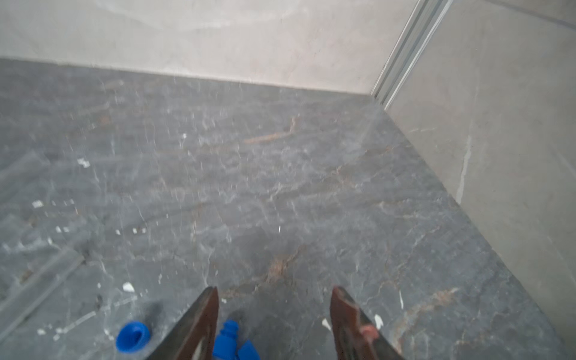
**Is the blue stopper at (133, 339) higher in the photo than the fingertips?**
No.

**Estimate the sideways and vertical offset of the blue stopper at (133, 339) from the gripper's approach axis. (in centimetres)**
Left: 9.8 cm, down: 6.2 cm.

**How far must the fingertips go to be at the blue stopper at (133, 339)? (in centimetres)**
11.6 cm.

